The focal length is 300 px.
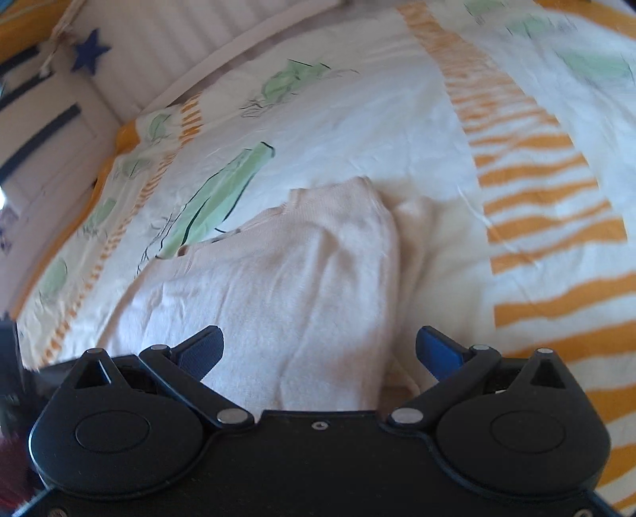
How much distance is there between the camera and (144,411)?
4.8cm

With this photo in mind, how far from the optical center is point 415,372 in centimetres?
13.1

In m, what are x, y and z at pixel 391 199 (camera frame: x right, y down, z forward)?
(0.052, -0.047, 0.219)

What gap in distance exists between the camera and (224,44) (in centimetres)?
83.2

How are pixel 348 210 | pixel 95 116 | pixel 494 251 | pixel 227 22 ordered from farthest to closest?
pixel 95 116
pixel 227 22
pixel 348 210
pixel 494 251

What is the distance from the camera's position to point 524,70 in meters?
0.263

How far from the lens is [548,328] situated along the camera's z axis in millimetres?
107

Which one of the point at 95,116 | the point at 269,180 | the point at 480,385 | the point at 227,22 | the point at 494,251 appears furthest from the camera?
the point at 95,116

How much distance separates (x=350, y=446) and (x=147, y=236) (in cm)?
57.8

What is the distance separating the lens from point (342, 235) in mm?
201

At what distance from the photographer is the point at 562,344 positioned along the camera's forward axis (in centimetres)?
9.8

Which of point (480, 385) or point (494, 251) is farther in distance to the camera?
point (494, 251)

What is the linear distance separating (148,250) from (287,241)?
35.8 centimetres

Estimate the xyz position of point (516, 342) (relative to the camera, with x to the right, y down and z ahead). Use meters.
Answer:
(0.091, 0.038, 0.114)

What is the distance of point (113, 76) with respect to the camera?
885mm

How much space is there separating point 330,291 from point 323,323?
21mm

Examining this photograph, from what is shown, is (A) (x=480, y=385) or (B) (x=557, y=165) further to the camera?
(B) (x=557, y=165)

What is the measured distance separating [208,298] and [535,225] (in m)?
0.244

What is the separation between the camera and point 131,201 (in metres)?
0.740

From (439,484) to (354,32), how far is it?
3.087 ft

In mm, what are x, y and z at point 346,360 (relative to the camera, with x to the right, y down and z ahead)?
(11, 46, 134)

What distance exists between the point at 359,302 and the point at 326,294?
2.6cm

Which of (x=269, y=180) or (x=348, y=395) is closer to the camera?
(x=348, y=395)
